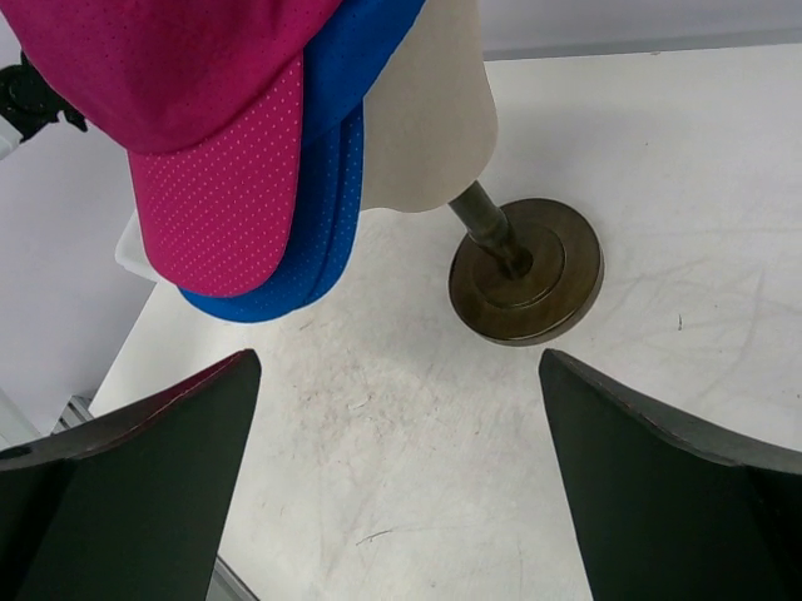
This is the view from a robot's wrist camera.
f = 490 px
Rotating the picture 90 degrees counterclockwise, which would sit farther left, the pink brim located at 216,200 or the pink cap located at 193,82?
the pink cap
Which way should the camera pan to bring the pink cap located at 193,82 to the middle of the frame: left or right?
left
